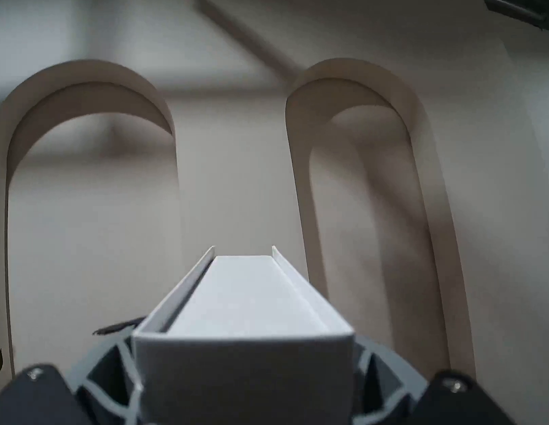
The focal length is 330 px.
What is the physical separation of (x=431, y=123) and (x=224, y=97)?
1.06 m

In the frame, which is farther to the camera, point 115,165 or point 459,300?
point 459,300

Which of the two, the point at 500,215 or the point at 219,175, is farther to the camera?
the point at 500,215

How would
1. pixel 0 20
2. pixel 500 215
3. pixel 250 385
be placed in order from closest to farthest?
pixel 250 385 < pixel 0 20 < pixel 500 215

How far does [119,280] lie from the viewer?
135.0cm

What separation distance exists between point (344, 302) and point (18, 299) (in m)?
1.48

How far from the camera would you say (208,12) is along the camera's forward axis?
153.1 cm

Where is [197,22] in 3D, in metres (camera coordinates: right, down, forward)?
(-0.354, -0.905, 1.505)

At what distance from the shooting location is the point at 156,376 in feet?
0.23

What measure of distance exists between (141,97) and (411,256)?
1.58 meters

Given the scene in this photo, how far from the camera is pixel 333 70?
1746 mm

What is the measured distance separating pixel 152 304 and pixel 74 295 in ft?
1.10

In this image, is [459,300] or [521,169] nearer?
[459,300]

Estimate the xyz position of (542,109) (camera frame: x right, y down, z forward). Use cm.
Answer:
(202.2, -78.5, 229.1)

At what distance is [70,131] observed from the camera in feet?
4.70

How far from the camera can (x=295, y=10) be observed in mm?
1657

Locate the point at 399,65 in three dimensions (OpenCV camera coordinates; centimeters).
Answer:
(66.6, -78.2, 174.0)

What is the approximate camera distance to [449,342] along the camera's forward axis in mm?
1636

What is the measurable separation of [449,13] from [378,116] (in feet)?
2.96

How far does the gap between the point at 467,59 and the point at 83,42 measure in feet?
6.85

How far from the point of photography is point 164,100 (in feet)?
4.54

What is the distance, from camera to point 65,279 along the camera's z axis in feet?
4.26

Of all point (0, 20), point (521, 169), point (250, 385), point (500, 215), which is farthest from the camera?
point (521, 169)
